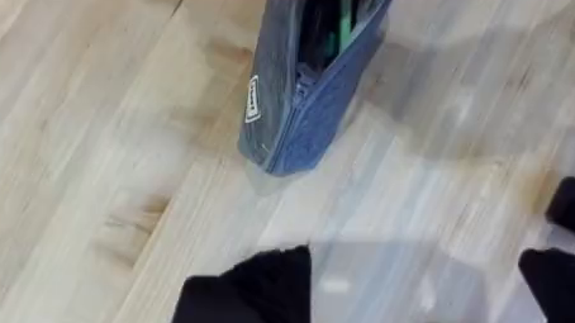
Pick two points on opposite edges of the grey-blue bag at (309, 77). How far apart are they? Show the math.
True span: about 8.8 cm
Edges: (253, 65), (354, 88)
Span in pixels = sqrt((354 - 253)^2 + (88 - 65)^2) = 104 px
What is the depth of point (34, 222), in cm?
43.2
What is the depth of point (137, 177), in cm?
43.6
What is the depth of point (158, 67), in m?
0.448
